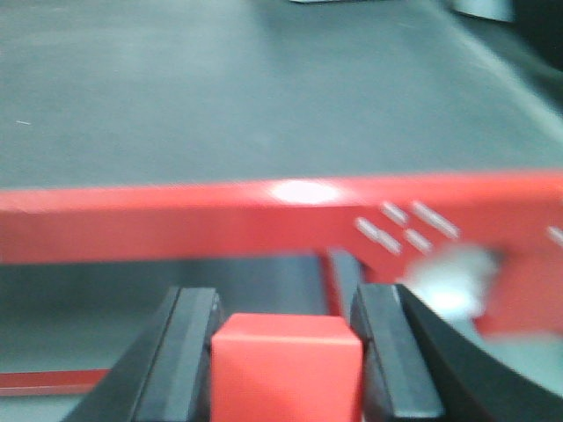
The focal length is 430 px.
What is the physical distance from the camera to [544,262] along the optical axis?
0.526 m

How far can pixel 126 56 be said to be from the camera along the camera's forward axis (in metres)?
0.855

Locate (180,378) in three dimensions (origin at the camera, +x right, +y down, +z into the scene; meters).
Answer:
(-0.018, 0.033, 0.080)

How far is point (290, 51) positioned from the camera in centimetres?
87.4

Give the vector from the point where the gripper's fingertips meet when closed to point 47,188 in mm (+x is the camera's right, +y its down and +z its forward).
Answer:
(-249, -39, 351)

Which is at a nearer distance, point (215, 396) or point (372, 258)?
point (215, 396)

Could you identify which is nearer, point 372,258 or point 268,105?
point 372,258

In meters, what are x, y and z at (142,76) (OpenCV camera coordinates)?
(-0.248, -0.216, 0.792)

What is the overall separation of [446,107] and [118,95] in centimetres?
54.0

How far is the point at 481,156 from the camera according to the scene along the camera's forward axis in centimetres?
60.7

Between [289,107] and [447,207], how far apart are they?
1.052 ft

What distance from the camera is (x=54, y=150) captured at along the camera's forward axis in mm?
616

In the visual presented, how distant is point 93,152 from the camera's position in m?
0.613

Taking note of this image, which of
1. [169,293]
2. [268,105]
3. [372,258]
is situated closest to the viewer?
[169,293]

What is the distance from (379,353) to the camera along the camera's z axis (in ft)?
0.299

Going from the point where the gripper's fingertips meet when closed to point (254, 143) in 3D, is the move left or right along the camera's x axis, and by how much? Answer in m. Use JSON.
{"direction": "left", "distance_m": 0.038}

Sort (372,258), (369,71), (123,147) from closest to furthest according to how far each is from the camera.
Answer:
(372,258)
(123,147)
(369,71)

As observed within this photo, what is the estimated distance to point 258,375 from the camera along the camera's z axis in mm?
98

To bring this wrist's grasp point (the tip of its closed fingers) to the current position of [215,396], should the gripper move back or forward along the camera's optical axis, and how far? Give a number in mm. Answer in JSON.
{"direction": "back", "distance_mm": 23}

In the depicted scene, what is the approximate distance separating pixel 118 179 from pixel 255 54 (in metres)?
0.428

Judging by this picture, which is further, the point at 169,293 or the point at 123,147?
the point at 123,147

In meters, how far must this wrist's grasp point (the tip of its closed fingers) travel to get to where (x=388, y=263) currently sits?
0.429

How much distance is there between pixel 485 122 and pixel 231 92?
407 mm

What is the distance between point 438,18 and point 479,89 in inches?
13.04

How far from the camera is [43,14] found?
1.016 metres

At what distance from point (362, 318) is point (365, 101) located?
25.90 inches

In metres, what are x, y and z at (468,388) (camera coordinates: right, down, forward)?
(0.031, 0.032, 0.074)
